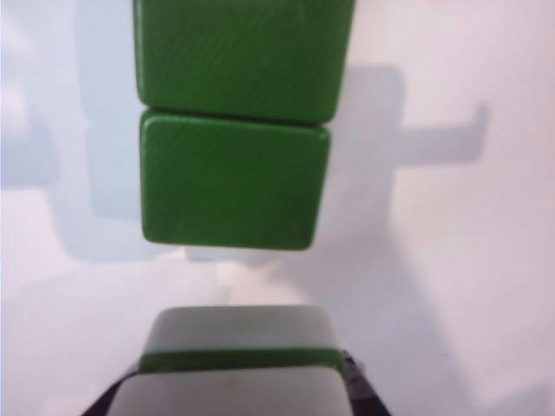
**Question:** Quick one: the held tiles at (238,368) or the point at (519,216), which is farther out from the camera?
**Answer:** the point at (519,216)

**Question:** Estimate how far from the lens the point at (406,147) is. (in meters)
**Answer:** around 0.143 m

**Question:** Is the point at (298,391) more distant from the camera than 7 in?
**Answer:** nope

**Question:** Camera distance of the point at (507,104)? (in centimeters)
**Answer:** around 13.9 cm

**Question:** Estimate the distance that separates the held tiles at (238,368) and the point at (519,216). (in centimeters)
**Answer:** around 13.1 cm

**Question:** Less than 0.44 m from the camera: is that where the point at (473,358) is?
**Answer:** yep

